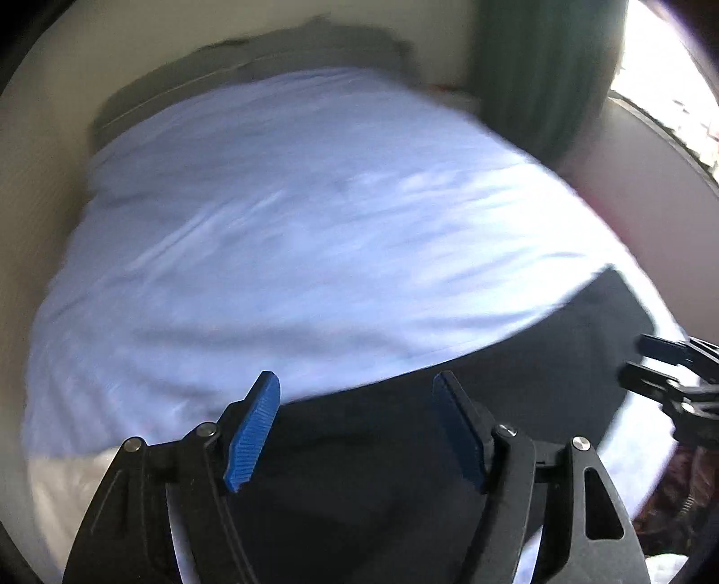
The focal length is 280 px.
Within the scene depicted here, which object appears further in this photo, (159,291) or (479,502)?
(159,291)

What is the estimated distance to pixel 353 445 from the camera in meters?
0.253

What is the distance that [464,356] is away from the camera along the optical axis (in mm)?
312

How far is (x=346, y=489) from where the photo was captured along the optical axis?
0.749ft

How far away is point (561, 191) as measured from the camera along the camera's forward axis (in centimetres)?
58.8

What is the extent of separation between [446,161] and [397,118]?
33.9cm

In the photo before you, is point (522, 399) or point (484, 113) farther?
point (484, 113)

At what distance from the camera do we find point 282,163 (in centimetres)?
57.0

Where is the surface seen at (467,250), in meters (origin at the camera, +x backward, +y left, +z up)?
(-0.418, -0.177, 0.083)

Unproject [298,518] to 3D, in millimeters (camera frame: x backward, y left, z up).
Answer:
(-210, 59, -216)

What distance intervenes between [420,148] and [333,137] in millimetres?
238

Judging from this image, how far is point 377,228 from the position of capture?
17.30 inches

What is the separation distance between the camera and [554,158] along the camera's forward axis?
1060 millimetres

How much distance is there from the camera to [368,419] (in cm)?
26.7

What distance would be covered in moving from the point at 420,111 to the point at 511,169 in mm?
468

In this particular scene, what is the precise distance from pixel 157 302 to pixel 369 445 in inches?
14.40

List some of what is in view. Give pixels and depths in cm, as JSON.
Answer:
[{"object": "bed", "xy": [292, 225], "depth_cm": 44.1}]
